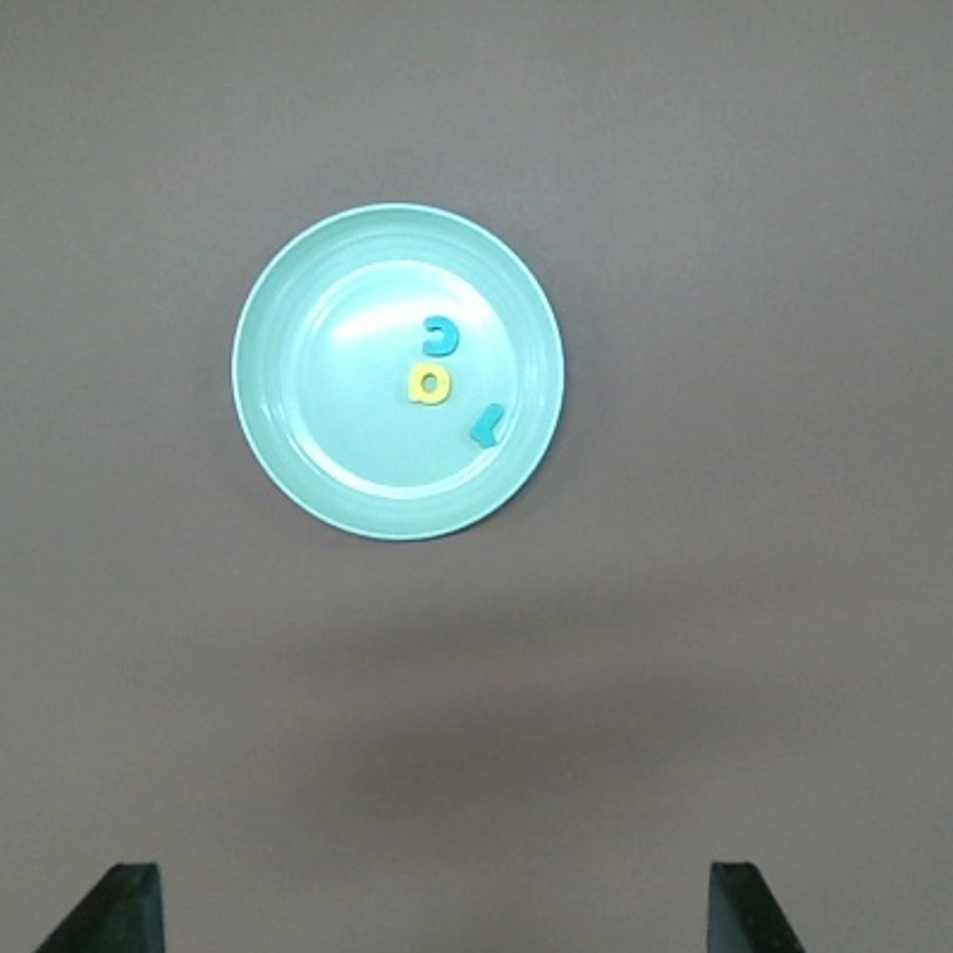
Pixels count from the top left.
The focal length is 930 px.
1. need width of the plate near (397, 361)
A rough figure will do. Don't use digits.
eight inches
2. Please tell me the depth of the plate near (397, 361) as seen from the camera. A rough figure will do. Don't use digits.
twenty-two inches
